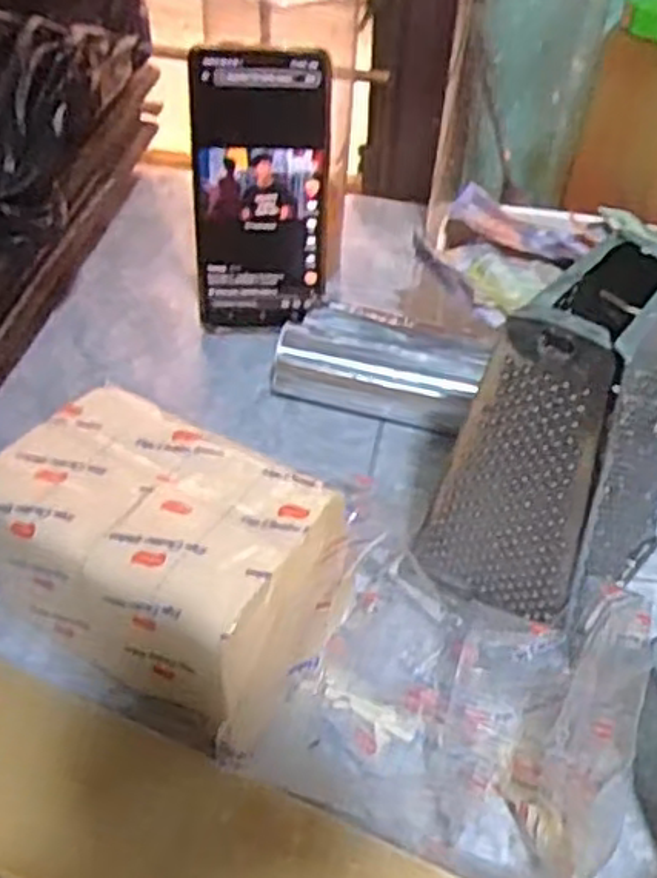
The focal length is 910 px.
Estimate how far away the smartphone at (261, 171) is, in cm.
52.5
